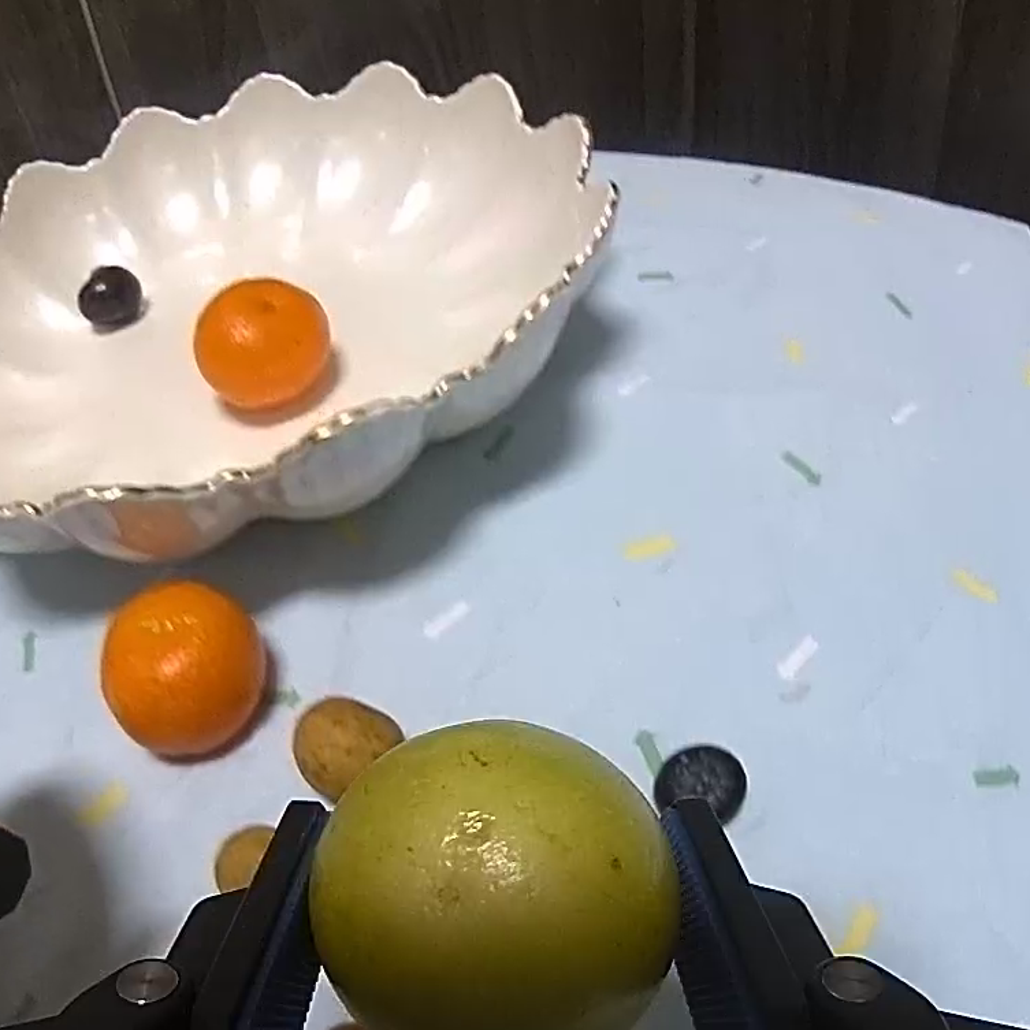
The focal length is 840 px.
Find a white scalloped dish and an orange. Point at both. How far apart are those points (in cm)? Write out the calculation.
White scalloped dish: pixel (449, 227), depth ≈ 32.8 cm
Orange: pixel (182, 647), depth ≈ 19.8 cm
Gap across the image ≈ 17.8 cm
Depth gap = 32.8 - 19.8 = 13.0 cm
Distance = √(gap across the image² + depth gap²) = √(17.8² + 13.0²) = 22.0 cm
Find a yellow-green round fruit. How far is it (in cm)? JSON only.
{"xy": [494, 895], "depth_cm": 8.4}
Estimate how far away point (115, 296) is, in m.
0.317
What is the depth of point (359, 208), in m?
0.347
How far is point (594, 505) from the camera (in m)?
0.253
